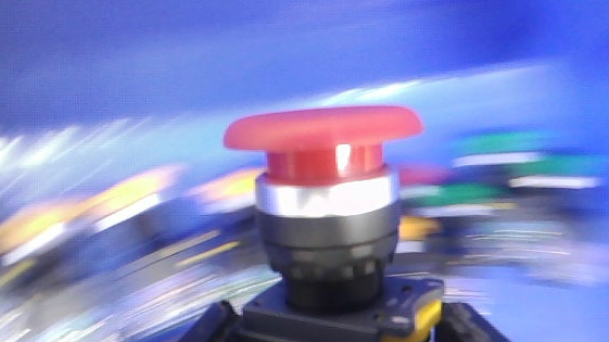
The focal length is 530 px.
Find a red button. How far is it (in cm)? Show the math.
Location: (329, 144)
Opposite edges: (321, 108), (326, 184)
Size in pixels = sqrt((326 - 321)**2 + (184 - 108)**2) = 76 px
Physical size ~ 1.4 cm
Depth = focal length * physical size / size in pixels = 530 * 1.4 / 76 = 9.8 cm
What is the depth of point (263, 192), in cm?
10.6
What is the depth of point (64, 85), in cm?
28.4
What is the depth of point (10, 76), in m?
0.27
